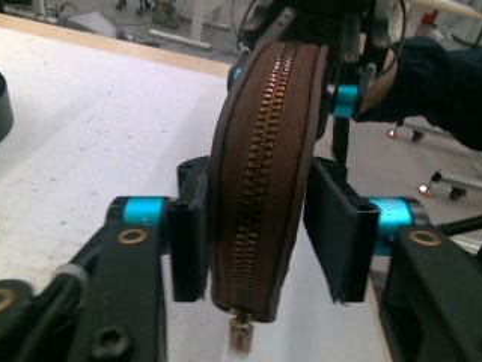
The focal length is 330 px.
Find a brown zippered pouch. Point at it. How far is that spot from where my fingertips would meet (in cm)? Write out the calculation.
Where the fingertips would meet: pixel (258, 202), depth ~ 11.4 cm
Brown zippered pouch: pixel (268, 116), depth ~ 9.4 cm
Forward = object depth - fingertip depth = 9.4 - 11.4 = -2.0 cm
Right of the fingertips ~ 0.1 cm
Down from the fingertips ~ -2.6 cm
Straight-line distance = sqrt(forward**2 + right**2 + down**2) = sqrt((-2.0)**2 + 0.1**2 + (-2.6)**2) = 3.3 cm
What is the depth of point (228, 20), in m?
3.13
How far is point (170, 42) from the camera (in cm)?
248.3
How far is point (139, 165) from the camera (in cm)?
26.6
